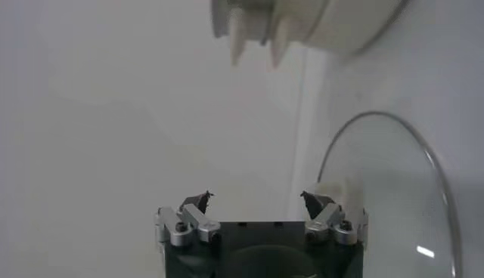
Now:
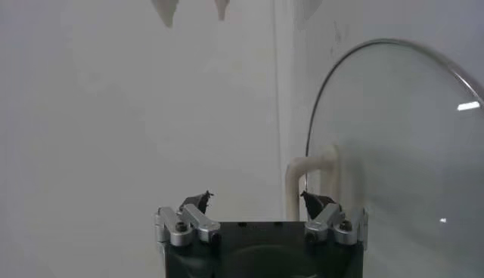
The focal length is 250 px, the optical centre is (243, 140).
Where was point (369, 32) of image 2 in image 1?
[381, 105]
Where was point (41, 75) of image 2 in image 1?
[102, 76]
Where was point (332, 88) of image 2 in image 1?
[347, 135]
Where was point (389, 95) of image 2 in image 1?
[388, 154]
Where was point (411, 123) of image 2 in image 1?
[399, 178]
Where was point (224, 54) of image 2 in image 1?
[257, 82]
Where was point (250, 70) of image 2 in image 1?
[277, 99]
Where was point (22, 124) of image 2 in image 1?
[79, 114]
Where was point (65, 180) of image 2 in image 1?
[105, 168]
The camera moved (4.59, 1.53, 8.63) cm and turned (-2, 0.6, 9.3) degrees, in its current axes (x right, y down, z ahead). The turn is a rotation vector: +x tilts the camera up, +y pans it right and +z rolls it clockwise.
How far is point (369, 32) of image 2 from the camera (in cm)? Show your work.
Match in image 1: (381, 105)
Lens distortion: small
Corrected for the turn = (381, 105) rotated by (2, -0.6, -9.3) degrees = (370, 75)
Parallax in y = 75 − 32 = 43 px
Pixels from centre = 75 − 140 = -65 px
Depth = (focal length × move down − pixels from centre × move ahead) ÷ parallax = (250 × 1.53 − (-65) × 8.63) ÷ 43 = (382.5 − (-560.95)) ÷ 43 = 943.45 ÷ 43 = 21.9 cm
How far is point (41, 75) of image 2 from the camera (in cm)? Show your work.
Match in image 1: (102, 76)
Lens distortion: small
Corrected for the turn = (102, 76) rotated by (2, -0.6, -9.3) degrees = (88, 91)
Parallax in x = 88 − 41 = 47 px
Pixels from centre = 88 − 243 = -155 px
Depth = (focal length × move right − pixels from centre × move ahead) ÷ parallax = (250 × 4.59 − (-155) × 8.63) ÷ 47 = (1147.5 − (-1337.65)) ÷ 47 = 2485.15 ÷ 47 = 52.9 cm
